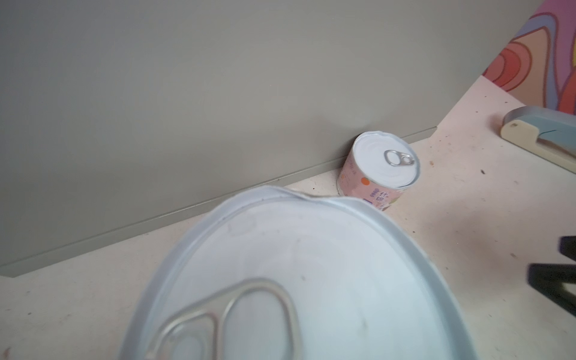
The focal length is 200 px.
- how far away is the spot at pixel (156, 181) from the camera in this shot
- Close to 6.6 inches.
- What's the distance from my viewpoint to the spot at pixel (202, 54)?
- Roughly 4.4 inches from the viewpoint.
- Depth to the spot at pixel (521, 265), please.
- 9.2 inches, roughly.
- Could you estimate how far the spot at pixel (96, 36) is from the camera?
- The depth is 3.5 inches.
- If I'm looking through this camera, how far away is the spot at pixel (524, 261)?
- I'd say 9.3 inches.
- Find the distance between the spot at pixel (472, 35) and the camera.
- 7.5 inches or so.
